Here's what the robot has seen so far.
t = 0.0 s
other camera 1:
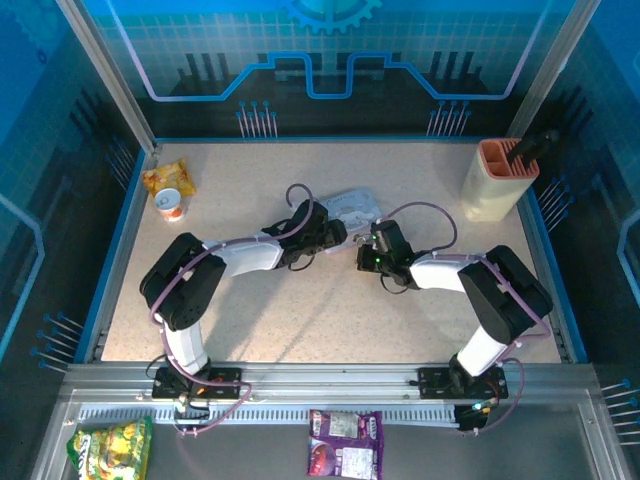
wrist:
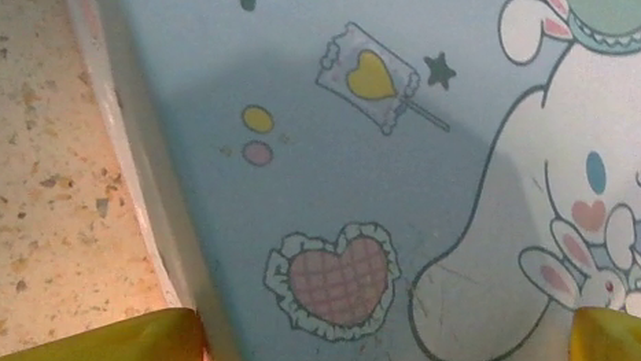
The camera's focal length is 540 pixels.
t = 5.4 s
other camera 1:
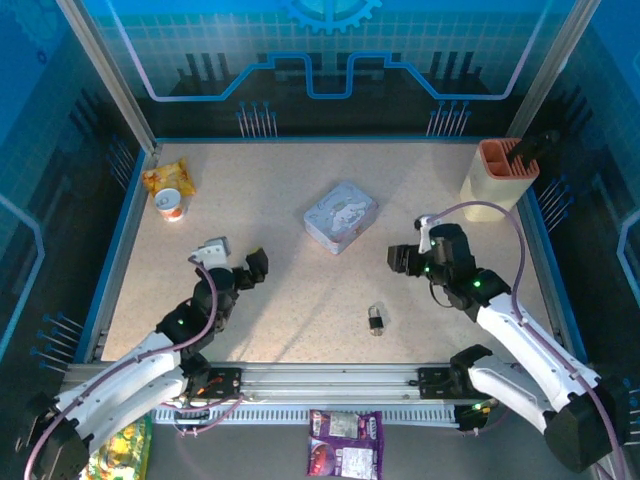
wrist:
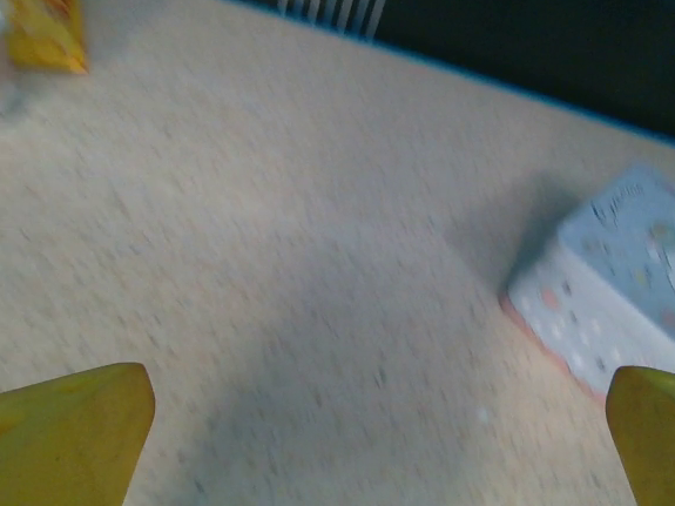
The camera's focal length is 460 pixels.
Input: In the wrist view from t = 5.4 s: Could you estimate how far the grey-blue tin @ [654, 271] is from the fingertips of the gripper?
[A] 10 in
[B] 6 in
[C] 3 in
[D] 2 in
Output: A
